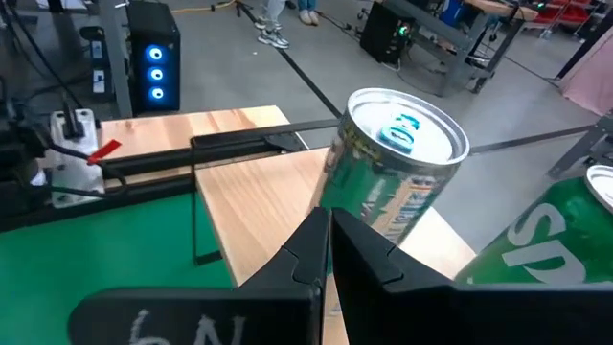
Question: I'd like to know which is nearer the camera: the point at column 578, row 203 or the point at column 366, row 293.
A: the point at column 578, row 203 B: the point at column 366, row 293
Answer: B

Question: Estimate the distance between the camera and the point at column 512, row 118.
A: 1.82 m B: 2.89 m
Answer: B

Question: which one is more distant the point at column 346, row 26 or the point at column 53, row 195
A: the point at column 346, row 26 B: the point at column 53, row 195
Answer: A

Question: distance camera the point at column 413, row 34
A: 14.03 m B: 6.80 m C: 3.29 m
Answer: C

Question: How far off is the point at column 584, row 73 from whoever took this picture?
A: 5.41 m B: 3.44 m C: 1.39 m D: 2.19 m
Answer: B

